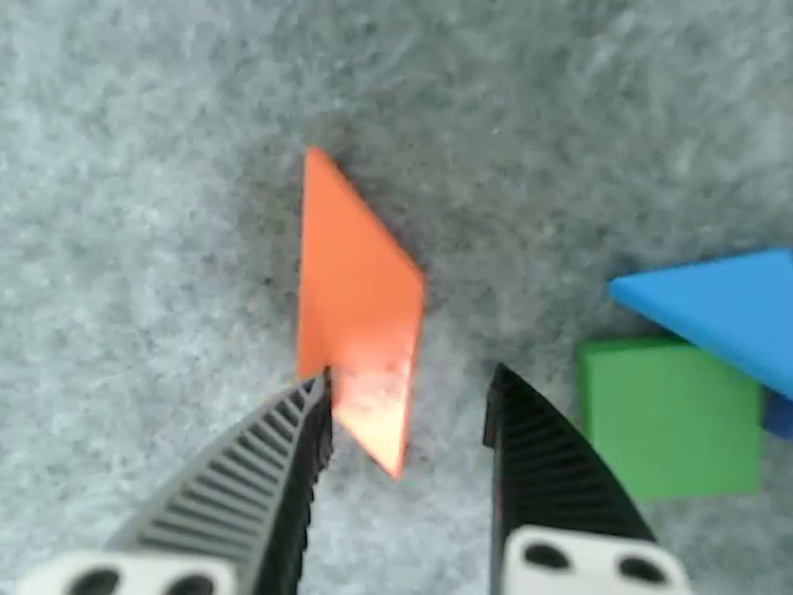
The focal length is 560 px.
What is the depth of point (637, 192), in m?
0.111
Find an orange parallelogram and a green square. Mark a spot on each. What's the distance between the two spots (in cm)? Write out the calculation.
Orange parallelogram: at (357, 301), depth ≈ 11.4 cm
Green square: at (669, 418), depth ≈ 11.5 cm
Difference in the image plane ≈ 6.8 cm
Depth difference = 11.5 - 11.4 = 0.1 cm
Distance = √(difference in the image plane² + depth difference²) = √(6.8² + 0.1²) = 6.8 cm
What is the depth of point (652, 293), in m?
0.108
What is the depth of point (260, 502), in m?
0.085
